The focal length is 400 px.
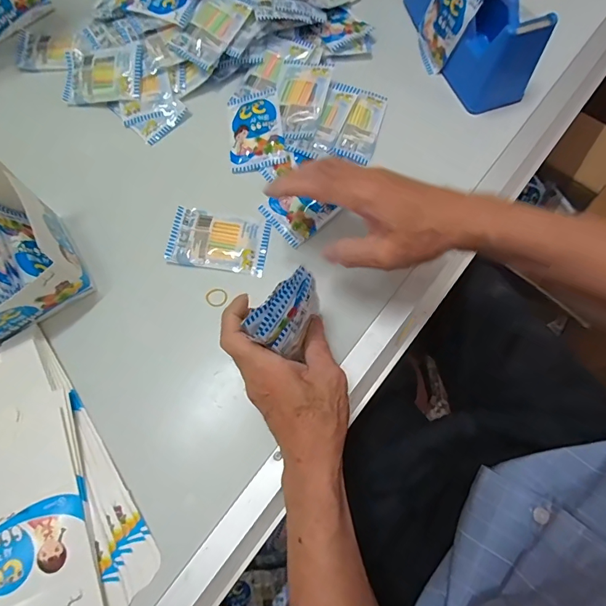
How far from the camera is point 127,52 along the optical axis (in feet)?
1.556

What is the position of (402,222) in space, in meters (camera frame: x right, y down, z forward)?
(0.074, -0.060, 0.300)

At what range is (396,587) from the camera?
38.8 cm

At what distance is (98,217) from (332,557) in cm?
50.4

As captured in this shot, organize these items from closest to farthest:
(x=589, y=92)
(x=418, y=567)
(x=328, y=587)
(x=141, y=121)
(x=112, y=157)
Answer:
1. (x=328, y=587)
2. (x=418, y=567)
3. (x=141, y=121)
4. (x=112, y=157)
5. (x=589, y=92)

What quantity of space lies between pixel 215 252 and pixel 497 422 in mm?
352

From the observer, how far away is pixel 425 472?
42.9 cm

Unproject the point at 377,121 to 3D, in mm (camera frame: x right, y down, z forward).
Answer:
(88, -214, 474)

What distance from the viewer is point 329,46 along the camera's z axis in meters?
0.496

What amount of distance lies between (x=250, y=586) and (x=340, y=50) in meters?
0.743

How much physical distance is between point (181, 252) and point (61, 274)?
0.363 ft

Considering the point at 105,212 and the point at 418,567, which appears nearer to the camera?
the point at 418,567

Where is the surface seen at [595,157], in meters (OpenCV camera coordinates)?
(0.675, -0.335, 0.930)

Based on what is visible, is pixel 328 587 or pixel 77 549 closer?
pixel 328 587

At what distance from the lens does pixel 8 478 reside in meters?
0.344

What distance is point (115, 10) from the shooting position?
0.481 m

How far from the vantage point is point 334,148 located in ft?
1.463

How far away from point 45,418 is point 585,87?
1.063 m

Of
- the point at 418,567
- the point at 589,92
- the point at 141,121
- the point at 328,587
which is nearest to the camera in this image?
the point at 328,587

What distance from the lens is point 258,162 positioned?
452mm

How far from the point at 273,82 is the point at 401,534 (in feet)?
1.696

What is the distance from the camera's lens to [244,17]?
1.559 feet
